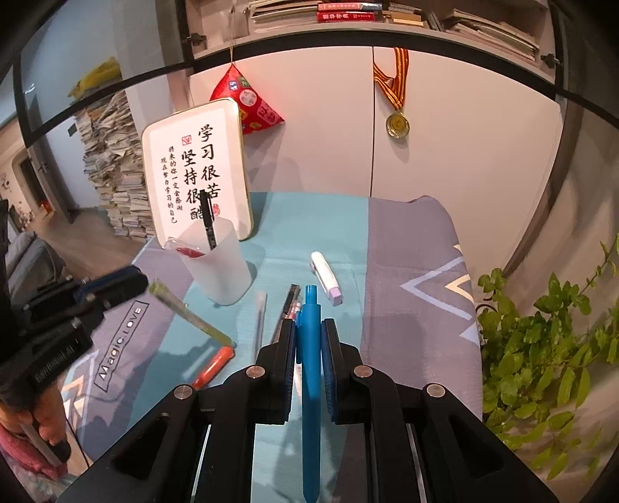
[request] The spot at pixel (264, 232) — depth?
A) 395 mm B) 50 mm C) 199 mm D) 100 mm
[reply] A
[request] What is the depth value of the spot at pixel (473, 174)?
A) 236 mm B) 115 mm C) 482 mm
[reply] C
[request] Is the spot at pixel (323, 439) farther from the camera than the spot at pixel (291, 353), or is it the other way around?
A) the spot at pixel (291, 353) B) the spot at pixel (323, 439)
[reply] B
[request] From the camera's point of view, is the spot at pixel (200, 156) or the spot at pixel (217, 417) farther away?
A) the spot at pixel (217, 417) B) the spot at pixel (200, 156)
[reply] B
